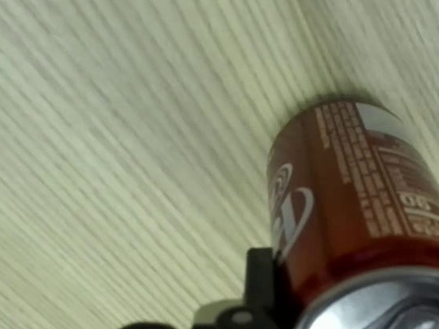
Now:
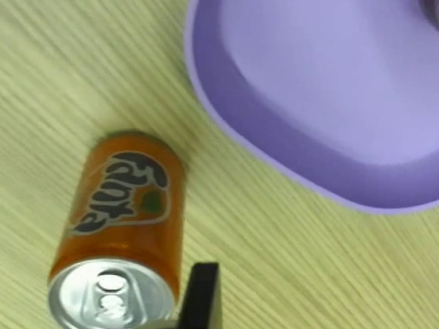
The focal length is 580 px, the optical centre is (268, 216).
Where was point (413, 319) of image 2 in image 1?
out of view
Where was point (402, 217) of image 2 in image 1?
out of view
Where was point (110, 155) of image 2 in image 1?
out of view
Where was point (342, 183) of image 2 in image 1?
out of view
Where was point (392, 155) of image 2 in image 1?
out of view
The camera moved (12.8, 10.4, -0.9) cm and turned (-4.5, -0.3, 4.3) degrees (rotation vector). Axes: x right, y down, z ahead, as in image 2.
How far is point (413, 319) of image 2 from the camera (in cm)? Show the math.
In image 1: out of view, so can't triangulate
Depth ≈ 42.5 cm
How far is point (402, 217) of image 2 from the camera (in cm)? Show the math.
In image 1: out of view, so can't triangulate
Depth ≈ 36.6 cm
